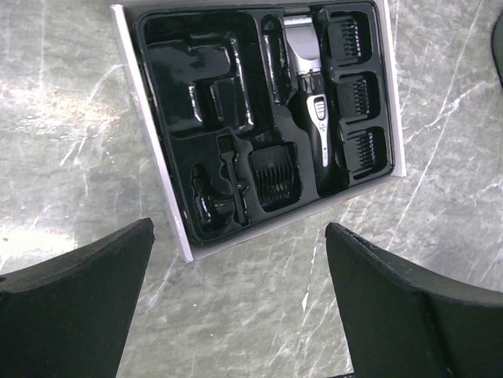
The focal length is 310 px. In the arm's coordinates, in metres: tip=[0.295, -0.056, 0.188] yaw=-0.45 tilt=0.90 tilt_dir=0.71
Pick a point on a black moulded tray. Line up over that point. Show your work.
Black moulded tray: at (169, 75)
Going straight down, the gripper lands at: (179, 200)
Offset right in the picture ≈ 0.000 m
Offset up in the picture ≈ 0.112 m
Picture right, in the arm's axes = (cos(yaw), sin(yaw)) = (cos(-0.45), sin(-0.45)) = (0.900, -0.435)
Picture up, in the arm's axes = (-sin(yaw), cos(yaw)) = (0.435, 0.900)
Move = offset right * picture right + offset up * picture up = 0.000 * (0.900, -0.435) + 0.112 * (0.435, 0.900) = (0.049, 0.101) m
New position = tip + move = (0.295, -0.056) + (0.049, 0.101) = (0.344, 0.045) m
Length of the move = sqrt(0.049^2 + 0.101^2) = 0.112 m
Lined up to begin with (within 0.02 m)? 0.112 >= 0.02, so no
